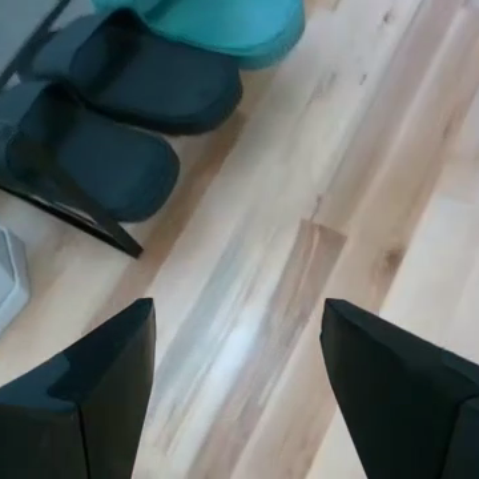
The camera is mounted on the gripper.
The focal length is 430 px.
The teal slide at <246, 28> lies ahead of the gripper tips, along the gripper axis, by 312 millimeters.
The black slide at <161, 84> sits 374 millimeters from the camera.
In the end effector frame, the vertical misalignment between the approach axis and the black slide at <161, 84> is 58 millimeters up.
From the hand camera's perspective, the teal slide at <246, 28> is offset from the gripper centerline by 103 millimeters up.
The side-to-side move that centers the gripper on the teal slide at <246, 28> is 28 millimeters right.
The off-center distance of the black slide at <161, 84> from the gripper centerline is 46 millimeters left.
